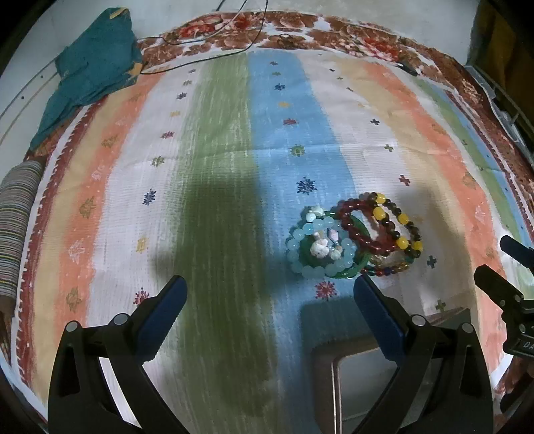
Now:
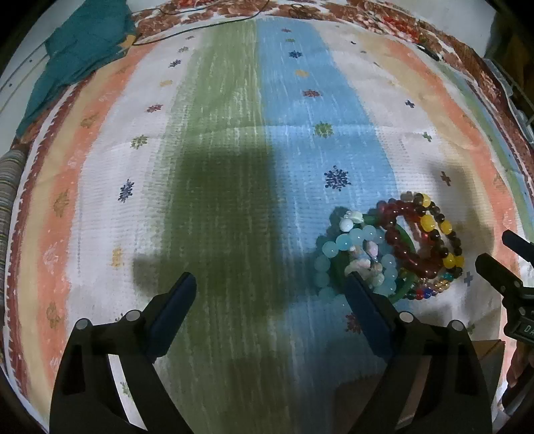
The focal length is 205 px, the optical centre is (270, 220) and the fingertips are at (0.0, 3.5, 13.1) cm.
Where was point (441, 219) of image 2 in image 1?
[398, 212]
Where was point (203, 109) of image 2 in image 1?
[206, 137]
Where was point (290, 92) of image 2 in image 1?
[274, 121]
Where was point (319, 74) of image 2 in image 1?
[298, 104]
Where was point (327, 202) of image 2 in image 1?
[298, 203]
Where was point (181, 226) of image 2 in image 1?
[192, 221]
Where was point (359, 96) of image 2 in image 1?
[329, 120]
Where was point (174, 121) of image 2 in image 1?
[184, 146]
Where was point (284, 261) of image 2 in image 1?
[265, 243]
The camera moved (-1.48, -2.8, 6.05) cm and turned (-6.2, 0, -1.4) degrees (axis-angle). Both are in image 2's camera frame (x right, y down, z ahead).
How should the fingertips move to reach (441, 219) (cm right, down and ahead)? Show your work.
In image 1: (398, 212)
Lens distortion: too large to triangulate
Depth: about 15.2 cm
Right of the camera: about 17.1 cm
Down from the camera: about -0.1 cm
From the fingertips = (right, down, depth) - fingertips = (17.1, -0.1, 15.2) - (0.0, 3.5, 13.1) = (17.1, -3.6, 2.1) cm
Between the fingers? no
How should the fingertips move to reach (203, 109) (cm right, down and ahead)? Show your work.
In image 1: (206, 137)
Lens distortion: too large to triangulate
Depth: about 19.1 cm
Right of the camera: about -7.3 cm
Down from the camera: about -12.1 cm
From the fingertips = (right, down, depth) - fingertips = (-7.3, -12.1, 19.1) - (0.0, 3.5, 13.1) = (-7.3, -15.6, 6.0) cm
Between the fingers? no
